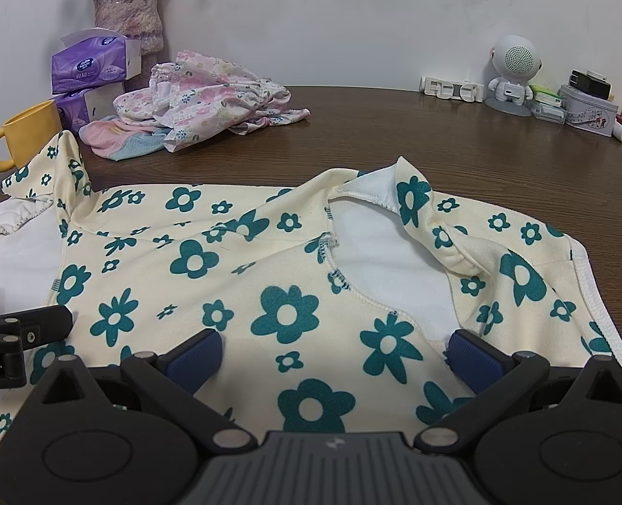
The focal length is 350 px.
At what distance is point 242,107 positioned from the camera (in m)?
0.370

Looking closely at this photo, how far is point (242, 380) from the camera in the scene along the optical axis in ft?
0.465

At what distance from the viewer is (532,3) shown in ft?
1.337

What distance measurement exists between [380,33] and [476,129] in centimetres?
26.7

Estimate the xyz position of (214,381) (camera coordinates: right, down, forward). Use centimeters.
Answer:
(-4.2, 5.5, 14.2)

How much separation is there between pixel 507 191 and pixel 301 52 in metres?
0.463

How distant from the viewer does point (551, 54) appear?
45.3cm

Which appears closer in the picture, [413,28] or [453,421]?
[453,421]

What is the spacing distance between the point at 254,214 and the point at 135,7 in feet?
1.787

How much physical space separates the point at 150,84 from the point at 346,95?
0.293m

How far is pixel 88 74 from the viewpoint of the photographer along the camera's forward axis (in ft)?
1.353

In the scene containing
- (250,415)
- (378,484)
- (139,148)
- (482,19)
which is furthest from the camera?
(482,19)

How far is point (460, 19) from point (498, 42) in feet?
0.253

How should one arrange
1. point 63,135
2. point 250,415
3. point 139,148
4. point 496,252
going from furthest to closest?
point 139,148 > point 63,135 > point 496,252 > point 250,415

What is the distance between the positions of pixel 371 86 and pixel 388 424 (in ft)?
1.932

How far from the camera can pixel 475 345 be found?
0.382 feet

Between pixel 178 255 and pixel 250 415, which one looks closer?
pixel 250 415

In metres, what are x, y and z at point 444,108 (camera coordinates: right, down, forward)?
(0.197, -0.217, 0.474)

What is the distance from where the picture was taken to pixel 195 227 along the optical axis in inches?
8.97

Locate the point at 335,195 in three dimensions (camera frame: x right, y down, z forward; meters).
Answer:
(0.017, -0.038, 0.240)

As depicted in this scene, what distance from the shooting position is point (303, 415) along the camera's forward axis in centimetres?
12.7

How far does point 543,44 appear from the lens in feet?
1.469

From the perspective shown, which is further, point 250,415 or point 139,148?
point 139,148
